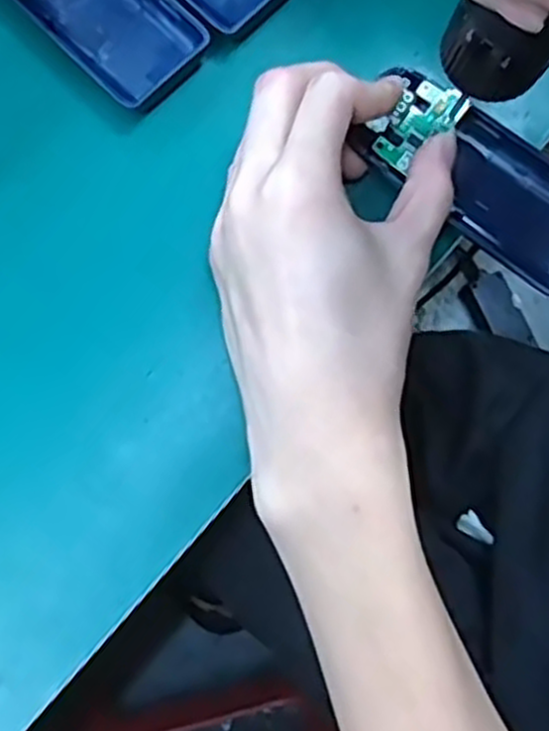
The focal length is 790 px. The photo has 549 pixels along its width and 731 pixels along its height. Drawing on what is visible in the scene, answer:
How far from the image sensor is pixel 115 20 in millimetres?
306

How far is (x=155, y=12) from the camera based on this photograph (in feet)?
0.996

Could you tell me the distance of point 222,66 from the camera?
1.029 feet

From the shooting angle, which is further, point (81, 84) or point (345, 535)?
point (81, 84)

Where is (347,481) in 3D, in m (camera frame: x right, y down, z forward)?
(0.022, 0.035, 0.251)

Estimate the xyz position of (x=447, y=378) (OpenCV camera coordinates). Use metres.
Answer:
(0.097, 0.007, 0.451)

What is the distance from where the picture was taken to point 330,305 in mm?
246

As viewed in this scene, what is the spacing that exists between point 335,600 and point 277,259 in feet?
0.370

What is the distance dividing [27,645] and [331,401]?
0.135 m

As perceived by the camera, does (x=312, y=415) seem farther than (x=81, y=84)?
No

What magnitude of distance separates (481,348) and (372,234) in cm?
21.5

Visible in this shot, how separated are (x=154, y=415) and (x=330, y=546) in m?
0.080

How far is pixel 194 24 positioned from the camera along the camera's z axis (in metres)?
0.300

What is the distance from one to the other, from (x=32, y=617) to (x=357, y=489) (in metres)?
0.121

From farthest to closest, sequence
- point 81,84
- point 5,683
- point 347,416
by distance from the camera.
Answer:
point 81,84
point 5,683
point 347,416

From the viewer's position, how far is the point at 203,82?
311 millimetres

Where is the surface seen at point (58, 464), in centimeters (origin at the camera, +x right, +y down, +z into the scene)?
(-7.8, 3.5, 28.9)

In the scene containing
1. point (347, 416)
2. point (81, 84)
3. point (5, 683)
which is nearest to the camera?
point (347, 416)

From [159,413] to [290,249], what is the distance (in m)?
0.087

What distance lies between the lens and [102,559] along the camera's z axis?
0.283 metres

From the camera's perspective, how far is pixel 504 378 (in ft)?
1.446

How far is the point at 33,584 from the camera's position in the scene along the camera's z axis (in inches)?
11.08
